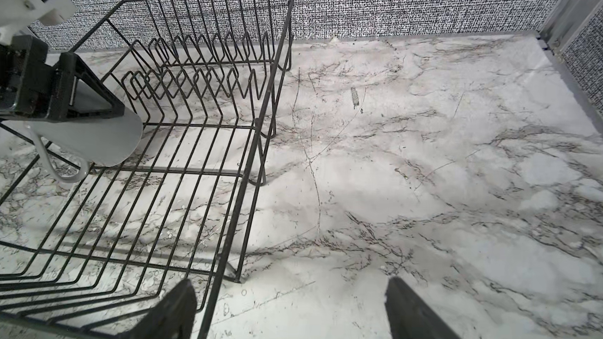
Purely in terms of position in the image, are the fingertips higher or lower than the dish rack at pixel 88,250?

lower

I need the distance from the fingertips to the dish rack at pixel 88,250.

13.5in

